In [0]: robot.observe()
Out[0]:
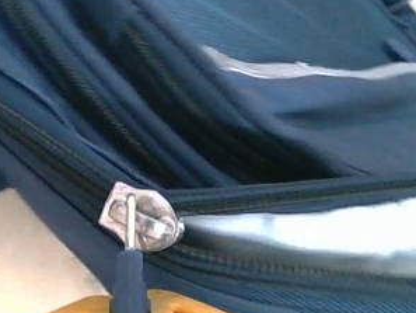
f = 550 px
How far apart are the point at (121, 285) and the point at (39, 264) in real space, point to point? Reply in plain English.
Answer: About 18.4cm.
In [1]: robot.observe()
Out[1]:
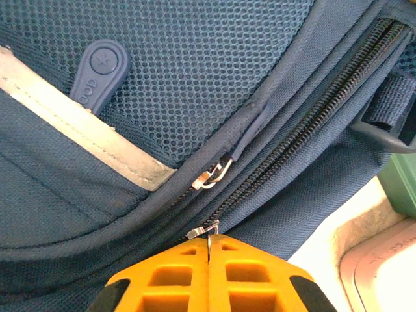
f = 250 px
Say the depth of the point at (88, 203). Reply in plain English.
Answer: Approximately 8.9cm.
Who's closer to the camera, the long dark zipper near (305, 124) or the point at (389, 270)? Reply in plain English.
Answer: I'd say the long dark zipper near (305, 124).
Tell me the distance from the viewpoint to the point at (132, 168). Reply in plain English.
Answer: The point at (132, 168) sits about 8.6cm away.
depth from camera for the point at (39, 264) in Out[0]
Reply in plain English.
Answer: 24.8cm from the camera.
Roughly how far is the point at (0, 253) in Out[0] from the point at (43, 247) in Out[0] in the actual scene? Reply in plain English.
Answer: Approximately 2.1cm.
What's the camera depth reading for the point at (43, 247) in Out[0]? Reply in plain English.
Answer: It's about 25.2cm away.
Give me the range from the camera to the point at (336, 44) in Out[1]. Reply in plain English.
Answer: Somewhere near 10.0cm.
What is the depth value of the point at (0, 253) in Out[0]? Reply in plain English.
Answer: 23.7cm from the camera.
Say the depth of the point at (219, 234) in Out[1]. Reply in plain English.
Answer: Roughly 9.1cm from the viewpoint.
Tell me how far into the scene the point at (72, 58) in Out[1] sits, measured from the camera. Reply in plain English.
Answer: The depth is 8.4cm.
